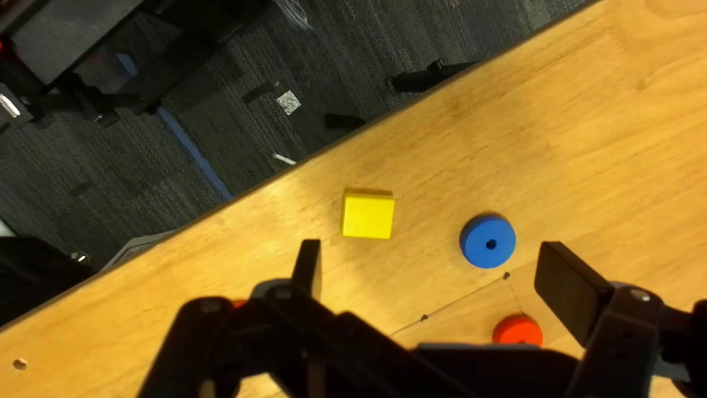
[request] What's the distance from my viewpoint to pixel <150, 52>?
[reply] 1033 millimetres, roughly.
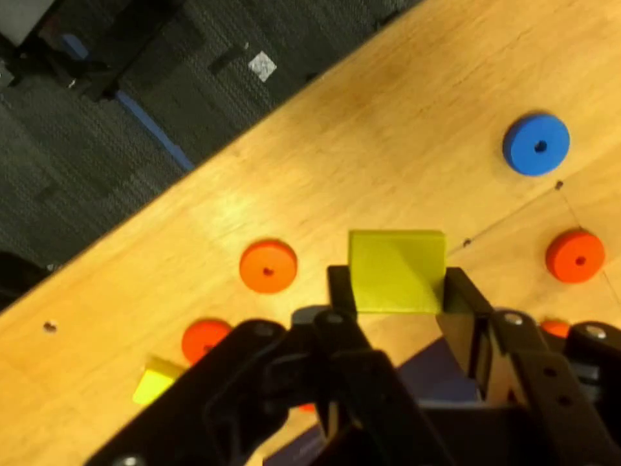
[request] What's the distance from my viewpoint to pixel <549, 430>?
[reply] 77 millimetres, roughly.
